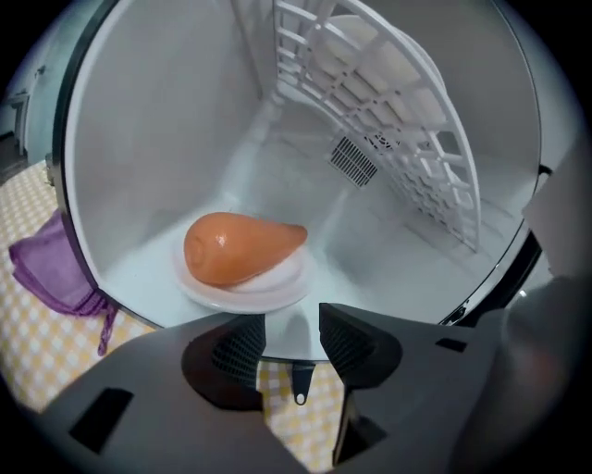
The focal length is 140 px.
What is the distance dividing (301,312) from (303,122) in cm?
21.4

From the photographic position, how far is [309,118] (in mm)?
141

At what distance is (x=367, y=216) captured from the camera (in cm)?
22.6

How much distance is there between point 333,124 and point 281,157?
81mm

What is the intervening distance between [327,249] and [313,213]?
77 mm

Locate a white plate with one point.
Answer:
(241, 294)

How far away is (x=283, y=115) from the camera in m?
0.14

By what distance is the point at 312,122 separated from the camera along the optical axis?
0.14m

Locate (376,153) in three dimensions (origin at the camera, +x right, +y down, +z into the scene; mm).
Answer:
(120, -124, 170)

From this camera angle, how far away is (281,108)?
131mm

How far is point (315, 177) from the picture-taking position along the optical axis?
183 millimetres

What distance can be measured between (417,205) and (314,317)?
0.28 metres

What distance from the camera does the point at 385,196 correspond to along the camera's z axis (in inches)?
8.23

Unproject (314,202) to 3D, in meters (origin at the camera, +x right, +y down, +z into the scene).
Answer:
(0.031, -0.052, 0.203)

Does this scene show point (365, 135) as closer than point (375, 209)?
Yes

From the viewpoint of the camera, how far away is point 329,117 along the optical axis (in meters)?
0.14

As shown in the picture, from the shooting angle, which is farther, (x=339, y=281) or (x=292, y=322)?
(x=339, y=281)
